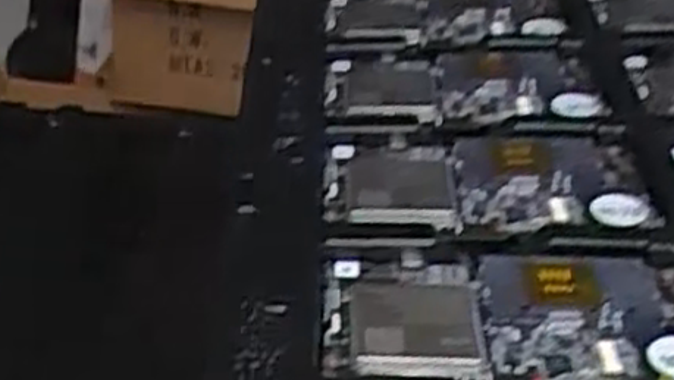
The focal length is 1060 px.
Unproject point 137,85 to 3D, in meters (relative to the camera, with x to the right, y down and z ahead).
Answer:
(-0.238, -0.124, 1.249)

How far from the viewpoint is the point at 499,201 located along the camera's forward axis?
42.5 cm

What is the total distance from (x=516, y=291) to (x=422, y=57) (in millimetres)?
201

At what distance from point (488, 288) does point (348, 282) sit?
4.9 centimetres

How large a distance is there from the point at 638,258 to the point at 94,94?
917 mm

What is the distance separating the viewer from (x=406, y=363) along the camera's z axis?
339 millimetres

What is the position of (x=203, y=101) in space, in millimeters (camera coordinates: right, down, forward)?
(-151, -100, 1195)

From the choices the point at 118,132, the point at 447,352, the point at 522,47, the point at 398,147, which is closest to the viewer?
the point at 447,352

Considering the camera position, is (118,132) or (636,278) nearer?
(636,278)

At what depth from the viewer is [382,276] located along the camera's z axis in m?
0.386

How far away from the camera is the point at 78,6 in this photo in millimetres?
1988

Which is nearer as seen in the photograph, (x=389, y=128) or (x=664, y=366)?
(x=664, y=366)

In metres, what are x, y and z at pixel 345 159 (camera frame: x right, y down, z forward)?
(0.004, -0.013, 0.454)

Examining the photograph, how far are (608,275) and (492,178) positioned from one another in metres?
0.073

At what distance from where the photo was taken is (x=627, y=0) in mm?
592

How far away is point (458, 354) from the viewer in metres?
0.346

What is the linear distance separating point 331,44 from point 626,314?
0.750 feet

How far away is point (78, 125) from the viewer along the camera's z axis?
1.161 meters

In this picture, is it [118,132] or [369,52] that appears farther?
[118,132]

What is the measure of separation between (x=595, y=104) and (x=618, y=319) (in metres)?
0.155

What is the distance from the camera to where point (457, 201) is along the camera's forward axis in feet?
1.393

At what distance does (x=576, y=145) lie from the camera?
45.9cm

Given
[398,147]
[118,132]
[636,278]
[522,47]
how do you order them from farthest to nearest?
1. [118,132]
2. [522,47]
3. [398,147]
4. [636,278]
